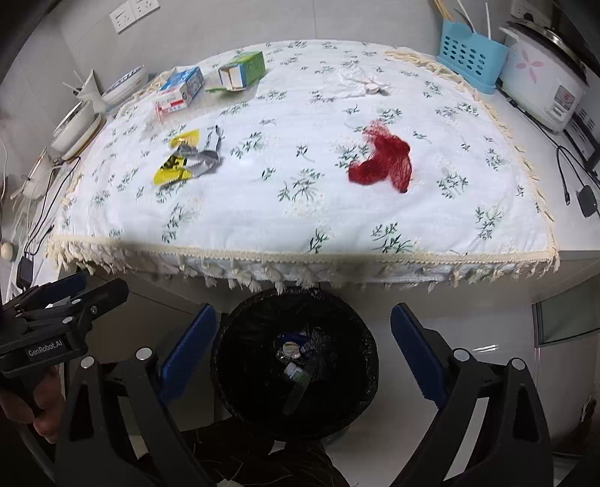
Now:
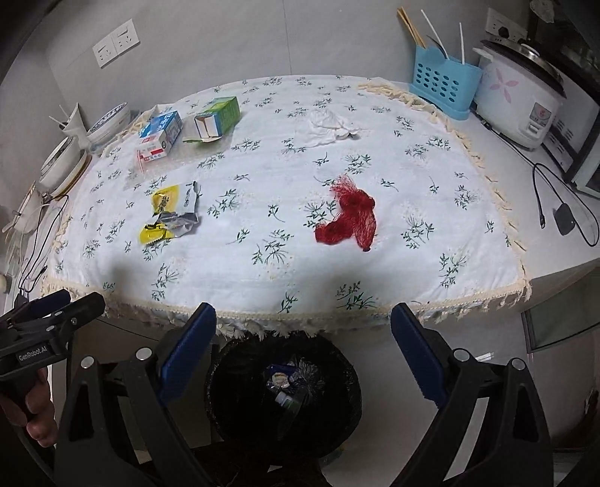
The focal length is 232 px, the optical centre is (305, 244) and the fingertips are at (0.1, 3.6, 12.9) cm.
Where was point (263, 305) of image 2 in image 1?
[288, 244]
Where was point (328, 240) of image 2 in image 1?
[362, 179]
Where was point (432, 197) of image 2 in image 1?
[464, 154]
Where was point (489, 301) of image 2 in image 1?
[522, 265]
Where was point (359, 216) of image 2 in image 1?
[394, 158]
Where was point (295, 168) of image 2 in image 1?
[324, 115]
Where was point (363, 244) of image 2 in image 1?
[399, 185]
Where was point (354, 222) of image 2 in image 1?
[389, 163]
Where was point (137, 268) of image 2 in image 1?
[148, 212]
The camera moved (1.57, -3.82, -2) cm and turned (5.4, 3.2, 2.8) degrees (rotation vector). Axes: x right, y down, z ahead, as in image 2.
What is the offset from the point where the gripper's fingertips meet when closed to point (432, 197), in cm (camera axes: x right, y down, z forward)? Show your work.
Match in image 1: (464, 154)
Lens distortion: too large to triangulate
Estimated depth ~ 25.9 cm
Right of the camera ~ 16.1 cm
Down from the camera ~ -6.0 cm
Offset = (right, down, depth) - fingertips = (16.1, -6.0, 25.9) - (0.1, 3.6, 12.9) = (16.0, -9.6, 13.0) cm
Between the fingers? no
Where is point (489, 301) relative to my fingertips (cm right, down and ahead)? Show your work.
Match in image 1: (522, 265)
Lens distortion: too large to triangulate
Estimated depth ~ 20.1 cm
Right of the camera ~ 21.5 cm
Down from the camera ~ 6.7 cm
Offset = (right, down, depth) - fingertips = (21.5, 6.7, 20.1) - (0.1, 3.6, 12.9) = (21.4, 3.1, 7.2) cm
Between the fingers? no
